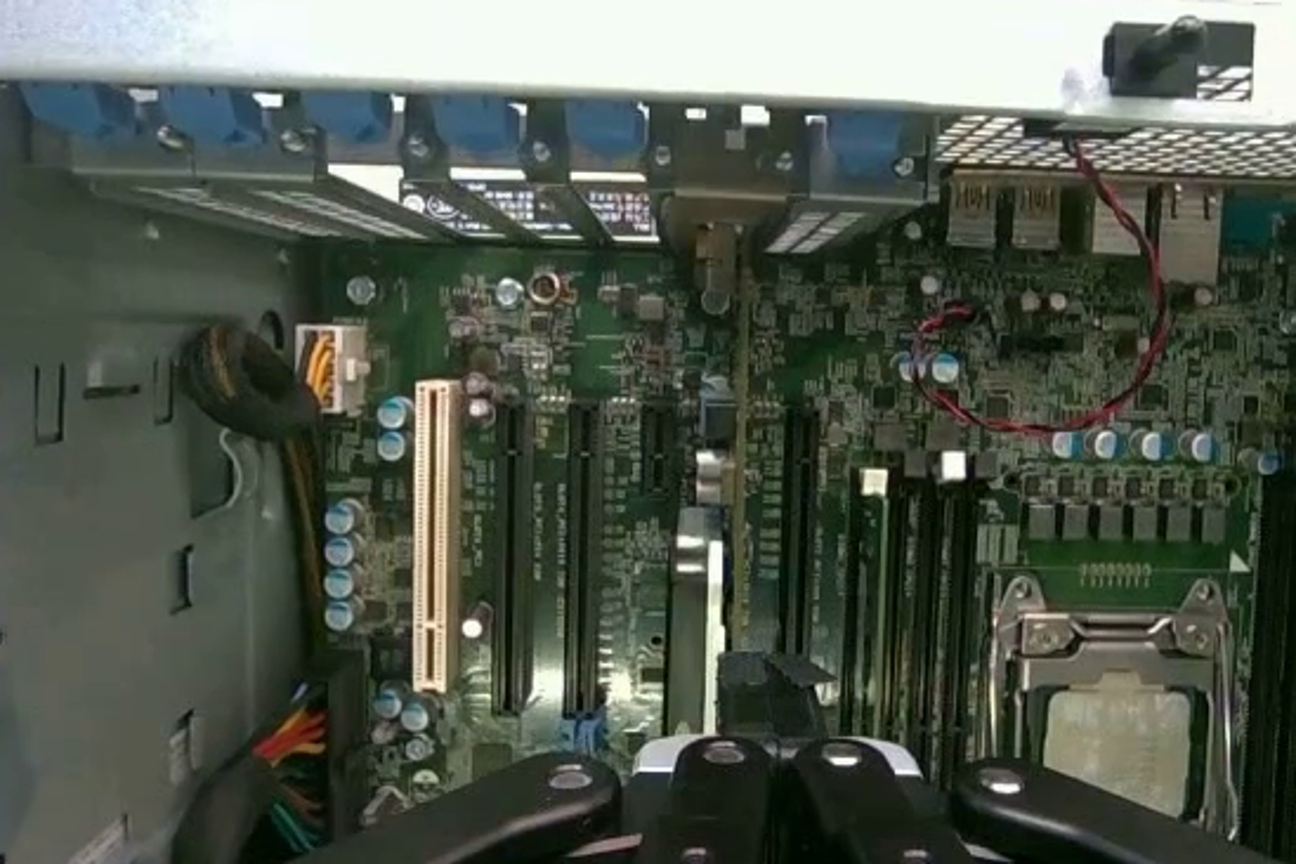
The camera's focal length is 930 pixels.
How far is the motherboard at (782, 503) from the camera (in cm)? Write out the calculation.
Actual size ≈ 27.4 cm
Endpoints: (329, 499), (1262, 509)
Size in pixels = √((1262 - 329)² + (509 - 499)²) = 933 px
Distance from the camera = focal length · actual size / size in pixels = 930 · 27.4 / 933 = 27.3 cm
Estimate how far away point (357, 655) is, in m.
0.26
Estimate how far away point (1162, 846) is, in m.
0.09
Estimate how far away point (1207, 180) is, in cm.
23.5
